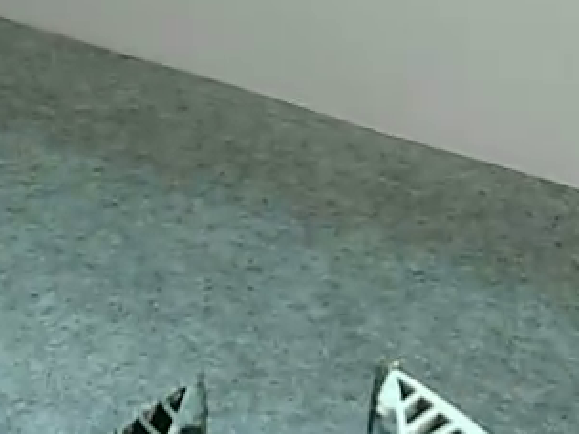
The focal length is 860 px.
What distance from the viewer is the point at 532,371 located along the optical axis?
0.330 meters

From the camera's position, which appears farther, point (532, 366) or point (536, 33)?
point (536, 33)

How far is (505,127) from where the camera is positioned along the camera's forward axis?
0.486 metres

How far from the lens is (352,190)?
0.436m

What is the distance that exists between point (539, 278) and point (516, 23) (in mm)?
145

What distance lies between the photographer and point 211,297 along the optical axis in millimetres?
345

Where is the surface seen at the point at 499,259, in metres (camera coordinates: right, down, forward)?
(0.095, 0.019, 0.395)

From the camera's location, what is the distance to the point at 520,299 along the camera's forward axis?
1.214 ft

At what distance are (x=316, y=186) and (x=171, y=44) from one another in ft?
0.516

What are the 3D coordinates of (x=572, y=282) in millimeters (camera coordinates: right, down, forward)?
(125, 29, 386)

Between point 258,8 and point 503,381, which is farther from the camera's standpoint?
point 258,8

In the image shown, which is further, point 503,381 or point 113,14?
point 113,14

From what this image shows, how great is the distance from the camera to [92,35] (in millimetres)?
547

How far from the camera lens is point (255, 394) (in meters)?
0.300

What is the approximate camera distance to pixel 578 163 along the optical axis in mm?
481

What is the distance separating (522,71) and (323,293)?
0.622ft

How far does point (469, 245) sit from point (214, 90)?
7.78 inches

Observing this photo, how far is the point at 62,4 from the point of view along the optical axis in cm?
54.3

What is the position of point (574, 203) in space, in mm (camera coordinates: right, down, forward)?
(146, -6, 452)

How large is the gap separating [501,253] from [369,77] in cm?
14.7

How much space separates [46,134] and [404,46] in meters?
0.199
